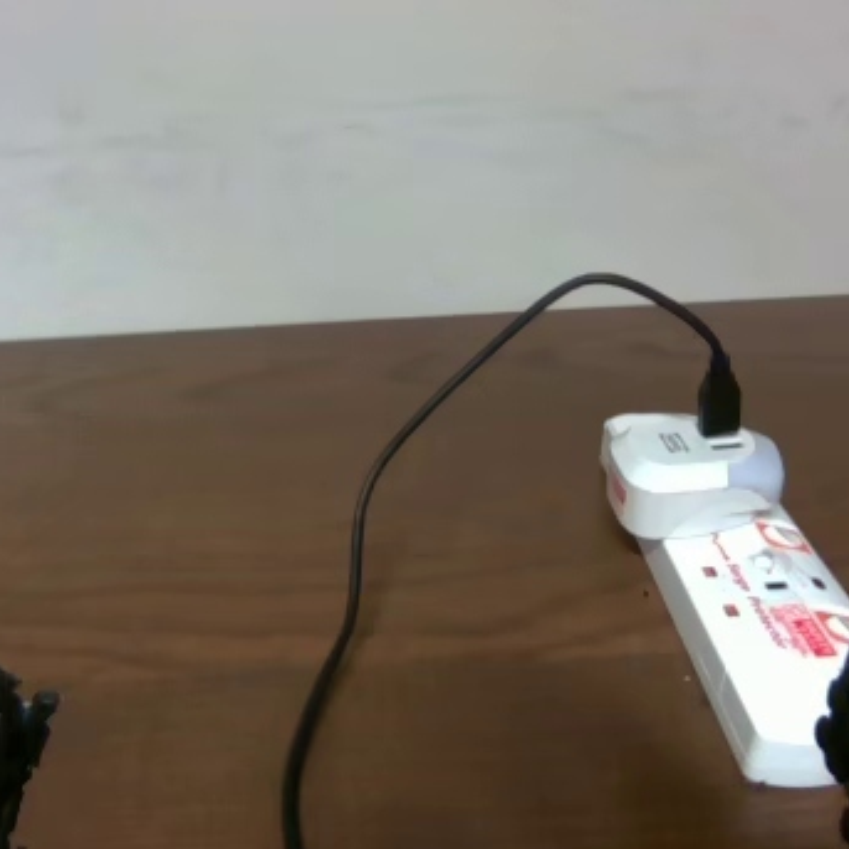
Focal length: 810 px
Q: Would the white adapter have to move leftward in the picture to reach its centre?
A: yes
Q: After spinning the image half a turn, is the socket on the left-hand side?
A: yes
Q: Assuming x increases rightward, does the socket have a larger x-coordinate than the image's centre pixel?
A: yes
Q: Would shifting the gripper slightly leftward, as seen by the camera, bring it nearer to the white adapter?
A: no
